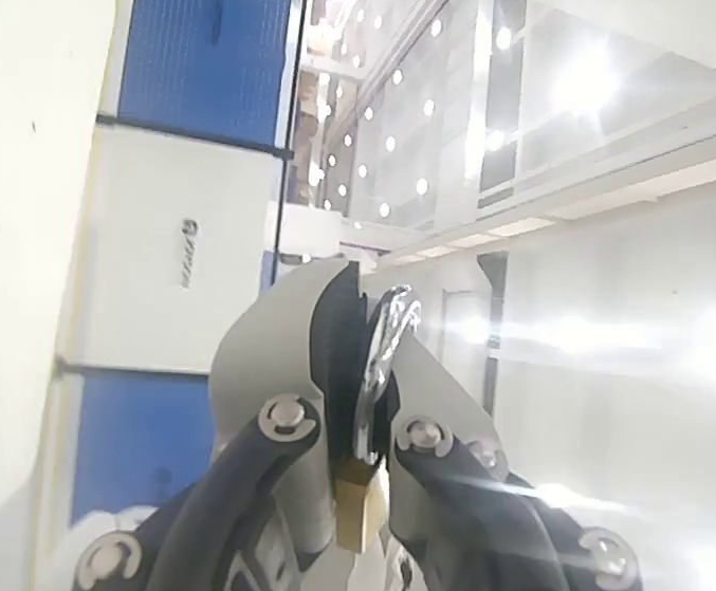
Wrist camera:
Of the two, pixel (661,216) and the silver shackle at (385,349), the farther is pixel (661,216).
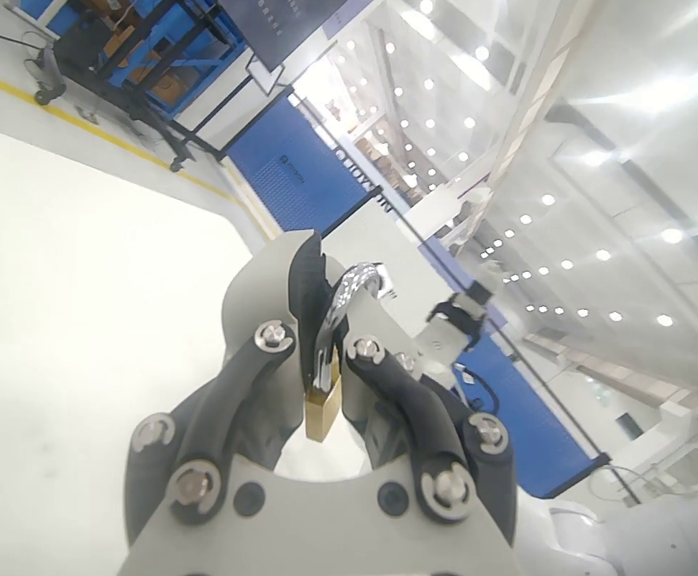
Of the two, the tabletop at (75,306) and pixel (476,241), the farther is pixel (476,241).
